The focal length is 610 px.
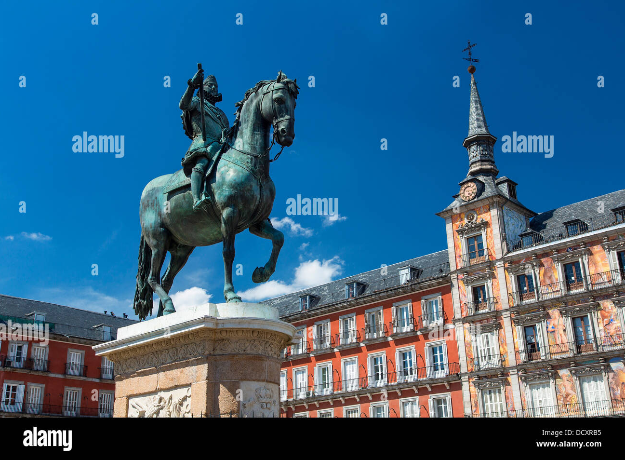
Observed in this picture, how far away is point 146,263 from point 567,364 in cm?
3470

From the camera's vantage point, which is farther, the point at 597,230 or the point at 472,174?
the point at 472,174

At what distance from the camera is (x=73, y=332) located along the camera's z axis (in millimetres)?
52585

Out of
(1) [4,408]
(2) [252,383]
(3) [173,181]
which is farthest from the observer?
(1) [4,408]

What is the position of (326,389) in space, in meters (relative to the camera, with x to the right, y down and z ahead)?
(1.17, 12.89, 49.72)

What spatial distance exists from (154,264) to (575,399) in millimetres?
34737

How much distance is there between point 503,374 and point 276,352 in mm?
35861

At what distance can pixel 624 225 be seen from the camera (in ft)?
124

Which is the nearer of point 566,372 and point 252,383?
point 252,383

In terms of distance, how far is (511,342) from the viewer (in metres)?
40.8

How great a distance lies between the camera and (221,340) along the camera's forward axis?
7.71m

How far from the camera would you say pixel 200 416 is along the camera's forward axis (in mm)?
7308

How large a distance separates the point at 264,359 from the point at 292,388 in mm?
46281

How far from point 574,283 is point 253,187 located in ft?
119

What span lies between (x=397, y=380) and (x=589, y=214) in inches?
712

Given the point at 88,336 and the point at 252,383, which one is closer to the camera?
the point at 252,383

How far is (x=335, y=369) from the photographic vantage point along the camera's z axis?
163 feet

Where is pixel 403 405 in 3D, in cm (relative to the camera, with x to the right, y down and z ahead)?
(664, 1280, 4475)

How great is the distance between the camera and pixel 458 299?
146 ft

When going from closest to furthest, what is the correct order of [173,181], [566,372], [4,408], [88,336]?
[173,181] < [566,372] < [4,408] < [88,336]

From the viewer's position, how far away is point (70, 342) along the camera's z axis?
5062 cm

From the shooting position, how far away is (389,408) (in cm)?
4522

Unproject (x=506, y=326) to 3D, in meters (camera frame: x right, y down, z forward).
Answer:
(13.02, 6.49, 41.29)
